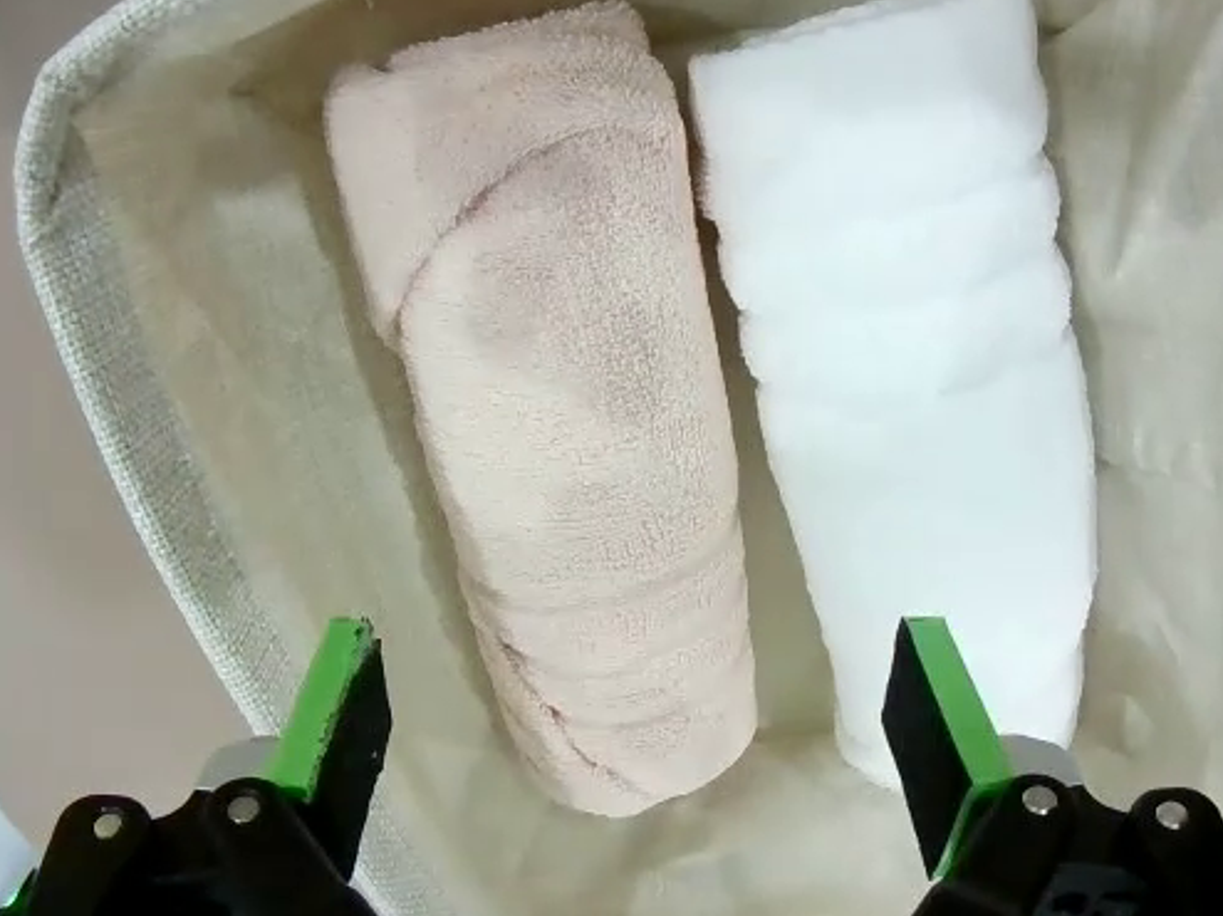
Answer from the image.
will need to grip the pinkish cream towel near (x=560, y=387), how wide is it Roughly 2.7 inches.
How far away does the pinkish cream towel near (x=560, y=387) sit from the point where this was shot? Around 7.0 inches.
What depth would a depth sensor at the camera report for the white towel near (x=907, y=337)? It's roughly 6.7 inches from the lens.
